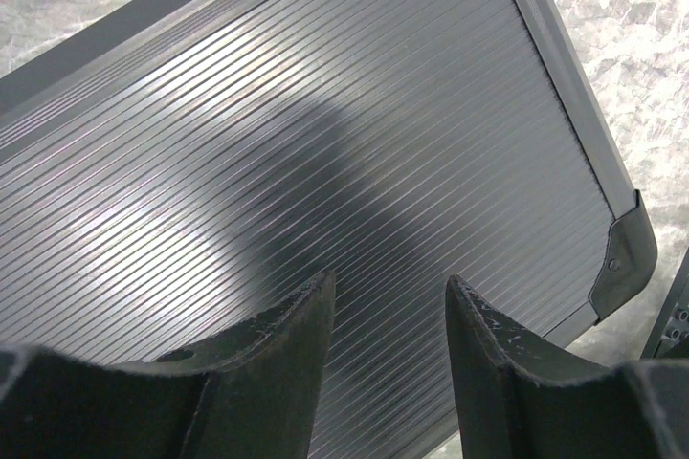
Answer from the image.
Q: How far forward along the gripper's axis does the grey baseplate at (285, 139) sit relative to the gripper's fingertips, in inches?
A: I'd say 1.1 inches.
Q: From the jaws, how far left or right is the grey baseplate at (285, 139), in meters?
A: 0.033 meters left.
